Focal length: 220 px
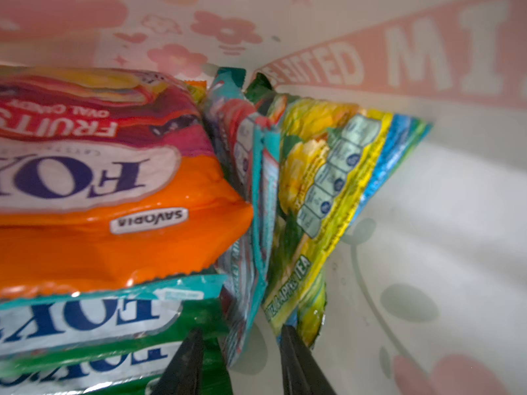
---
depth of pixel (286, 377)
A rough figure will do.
around 8 cm

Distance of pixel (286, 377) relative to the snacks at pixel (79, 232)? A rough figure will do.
around 10 cm

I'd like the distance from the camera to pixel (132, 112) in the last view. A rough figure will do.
around 11 cm

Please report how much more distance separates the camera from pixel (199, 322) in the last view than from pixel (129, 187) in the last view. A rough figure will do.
around 2 cm

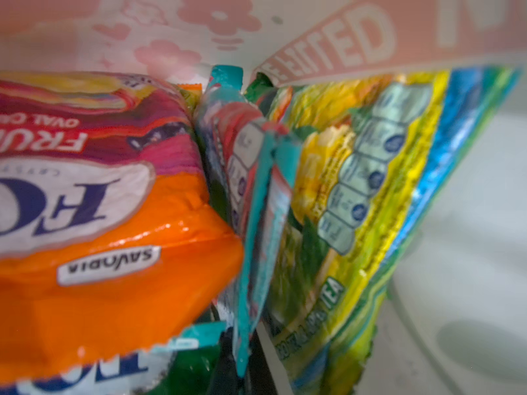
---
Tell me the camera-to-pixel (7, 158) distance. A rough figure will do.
around 6 cm

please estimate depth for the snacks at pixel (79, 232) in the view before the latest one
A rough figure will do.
around 8 cm

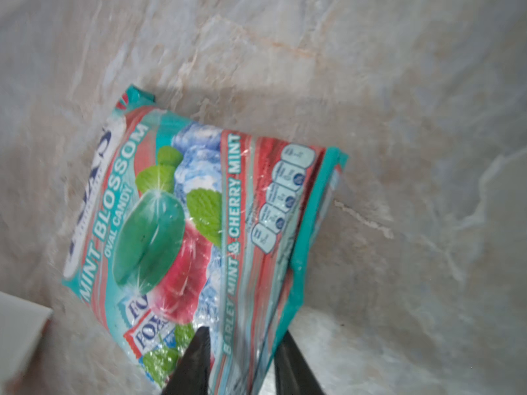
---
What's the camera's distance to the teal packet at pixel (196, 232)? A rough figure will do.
around 10 cm

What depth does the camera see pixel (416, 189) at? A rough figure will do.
around 10 cm

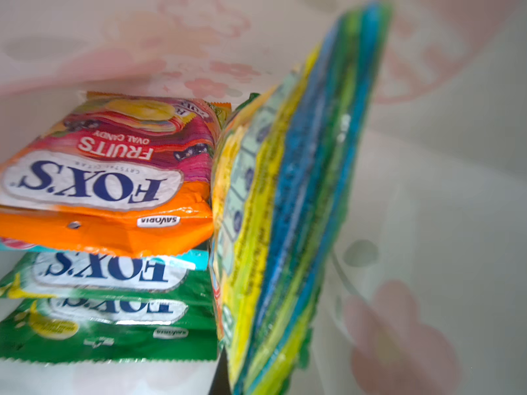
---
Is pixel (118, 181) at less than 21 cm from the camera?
yes

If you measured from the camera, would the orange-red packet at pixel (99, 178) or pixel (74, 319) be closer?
the orange-red packet at pixel (99, 178)

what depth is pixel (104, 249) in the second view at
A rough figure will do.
around 6 cm

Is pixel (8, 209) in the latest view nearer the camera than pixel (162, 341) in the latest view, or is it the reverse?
pixel (8, 209) in the latest view

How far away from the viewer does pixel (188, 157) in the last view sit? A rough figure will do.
around 13 cm

